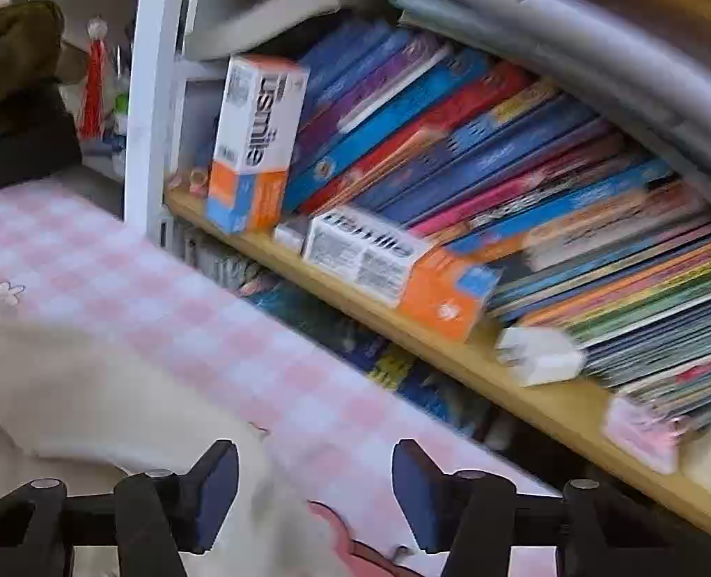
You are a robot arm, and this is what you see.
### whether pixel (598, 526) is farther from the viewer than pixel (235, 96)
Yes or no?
No.

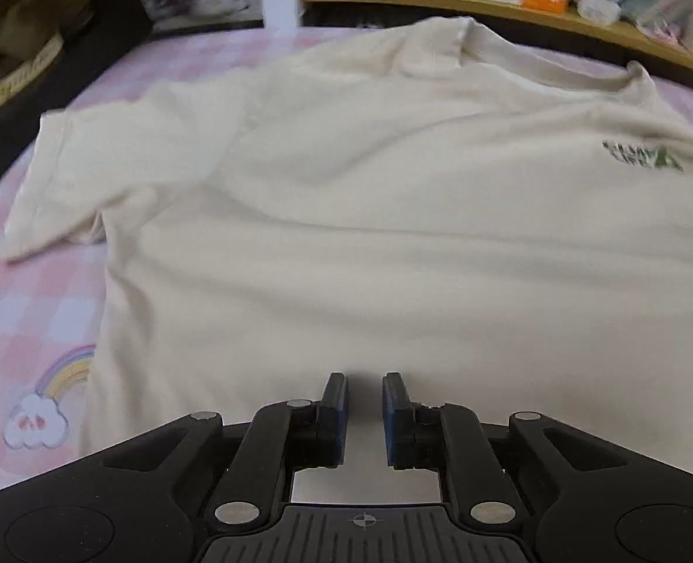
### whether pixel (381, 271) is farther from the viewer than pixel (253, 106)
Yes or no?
No.

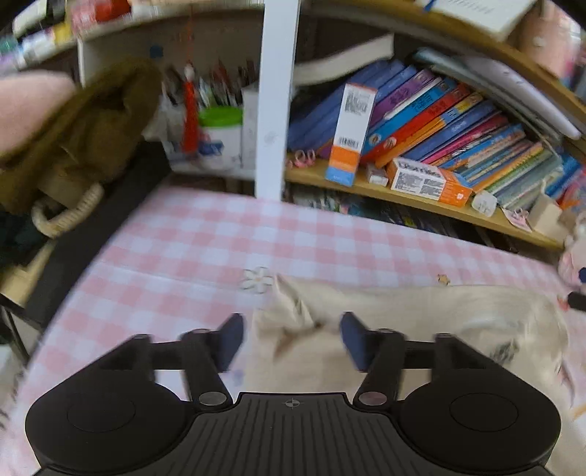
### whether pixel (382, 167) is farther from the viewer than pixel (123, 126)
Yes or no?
Yes.

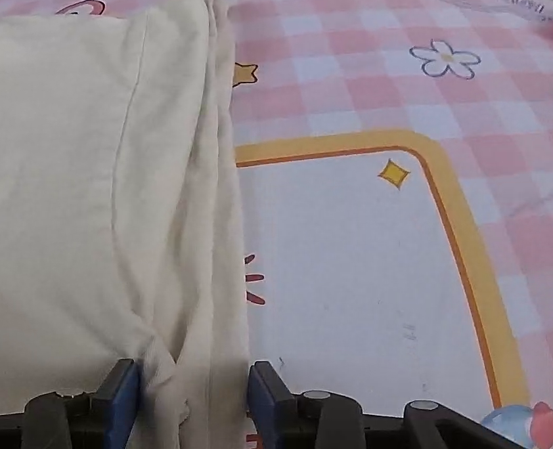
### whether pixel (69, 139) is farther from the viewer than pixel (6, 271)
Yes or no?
Yes.

